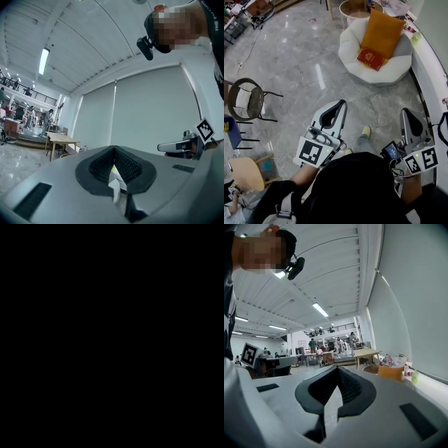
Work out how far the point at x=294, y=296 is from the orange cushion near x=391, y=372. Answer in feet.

10.0

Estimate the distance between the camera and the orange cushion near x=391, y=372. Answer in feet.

2.3

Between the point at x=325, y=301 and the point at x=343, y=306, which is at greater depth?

point at x=343, y=306

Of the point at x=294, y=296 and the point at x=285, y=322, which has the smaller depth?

point at x=294, y=296

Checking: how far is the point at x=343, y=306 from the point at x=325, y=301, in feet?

3.0

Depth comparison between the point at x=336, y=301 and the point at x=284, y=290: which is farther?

point at x=336, y=301

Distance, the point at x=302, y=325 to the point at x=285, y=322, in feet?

3.8

